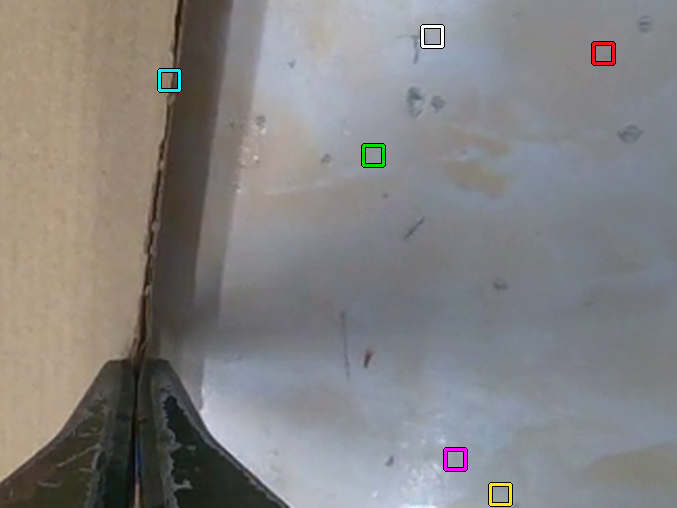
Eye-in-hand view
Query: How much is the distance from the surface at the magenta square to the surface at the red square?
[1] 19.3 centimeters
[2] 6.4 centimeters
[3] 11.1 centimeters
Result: [2]
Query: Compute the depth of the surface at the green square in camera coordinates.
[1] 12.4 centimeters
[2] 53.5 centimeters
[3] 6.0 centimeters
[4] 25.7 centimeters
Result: [1]
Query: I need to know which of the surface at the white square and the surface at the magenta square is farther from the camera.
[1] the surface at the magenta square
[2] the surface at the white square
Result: [1]
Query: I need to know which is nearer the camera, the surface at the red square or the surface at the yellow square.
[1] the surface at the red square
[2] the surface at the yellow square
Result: [1]
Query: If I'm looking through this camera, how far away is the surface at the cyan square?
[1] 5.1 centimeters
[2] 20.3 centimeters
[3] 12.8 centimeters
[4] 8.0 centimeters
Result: [3]
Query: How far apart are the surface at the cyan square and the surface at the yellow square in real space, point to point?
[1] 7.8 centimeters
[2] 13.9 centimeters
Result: [1]
